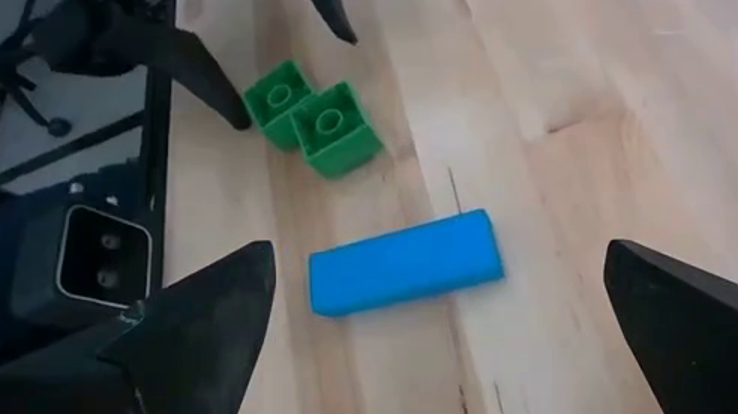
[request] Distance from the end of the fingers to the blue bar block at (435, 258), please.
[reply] 2.9in, roughly.
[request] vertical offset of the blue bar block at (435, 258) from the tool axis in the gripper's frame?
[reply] It's 1.3in down.
